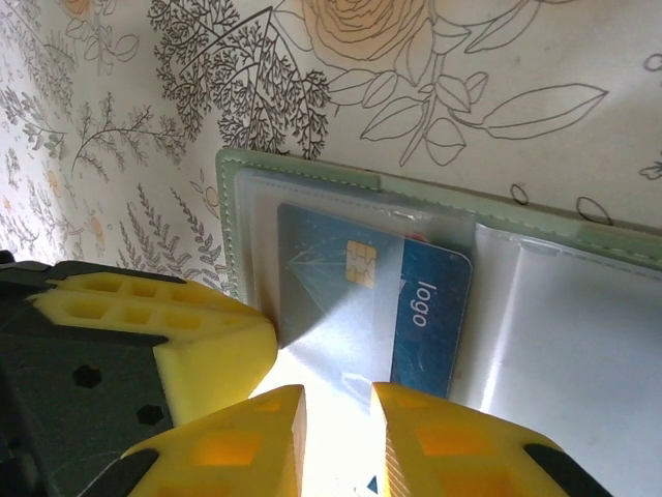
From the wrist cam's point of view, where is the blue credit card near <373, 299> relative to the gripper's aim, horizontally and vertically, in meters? right: 0.009 m and up: 0.018 m
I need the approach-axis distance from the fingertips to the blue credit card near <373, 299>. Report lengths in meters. roughly 0.016 m
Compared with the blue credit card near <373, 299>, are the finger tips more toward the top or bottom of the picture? bottom
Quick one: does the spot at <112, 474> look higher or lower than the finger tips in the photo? lower
